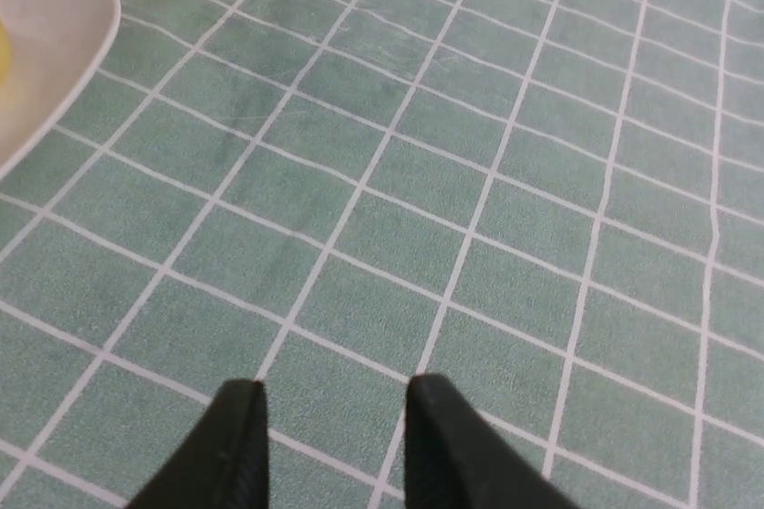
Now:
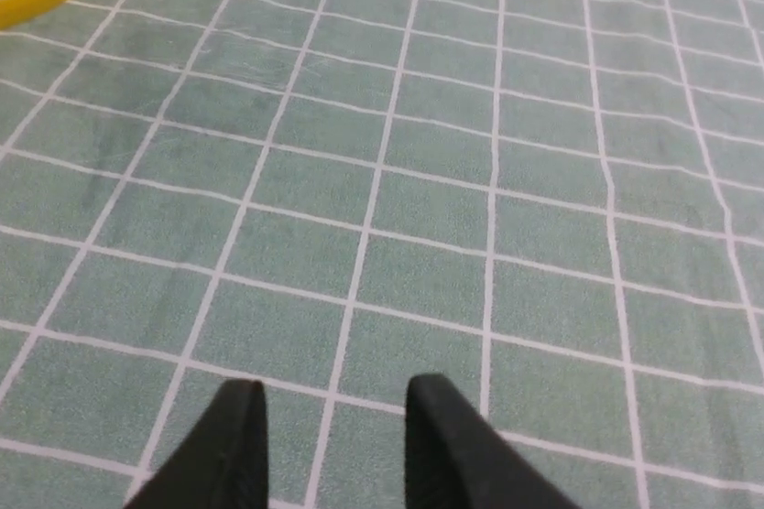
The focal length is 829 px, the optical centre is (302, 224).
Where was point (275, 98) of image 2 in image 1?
[403, 87]
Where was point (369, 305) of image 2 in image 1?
[462, 306]
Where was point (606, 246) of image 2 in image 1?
[700, 294]
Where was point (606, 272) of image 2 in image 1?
[695, 320]
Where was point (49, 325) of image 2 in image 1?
[175, 266]
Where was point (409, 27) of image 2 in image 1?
[543, 35]
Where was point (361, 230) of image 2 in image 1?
[465, 232]
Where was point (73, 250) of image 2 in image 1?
[202, 201]
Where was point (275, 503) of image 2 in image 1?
[352, 471]
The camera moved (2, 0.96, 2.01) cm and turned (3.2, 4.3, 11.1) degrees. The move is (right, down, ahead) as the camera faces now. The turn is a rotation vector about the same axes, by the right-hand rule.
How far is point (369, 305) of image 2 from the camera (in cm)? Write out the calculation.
In image 1: (462, 306)
Lens distortion: small
Without the rotation = (462, 306) rotated by (-3.2, -4.3, -11.1) degrees = (417, 325)
Parallax in x = 417 - 369 = 48 px
Pixels from centre = 417 - 302 = 115 px
Depth = (focal length * move right - pixels from centre * move ahead) / parallax = (829 * 2 - 115 * 2.01) / 48 = (1658 - 231.15) / 48 = 1426.85 / 48 = 29.7 cm
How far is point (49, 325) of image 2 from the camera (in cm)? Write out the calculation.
In image 1: (175, 266)
Lens distortion: small
Without the rotation = (175, 266) rotated by (-3.2, -4.3, -11.1) degrees = (125, 344)
Parallax in x = 125 - 49 = 76 px
Pixels from centre = 125 - 302 = -177 px
Depth = (focal length * move right - pixels from centre * move ahead) / parallax = (829 * 2 - (-177) * 2.01) / 76 = (1658 - (-355.77)) / 76 = 2013.77 / 76 = 26.5 cm
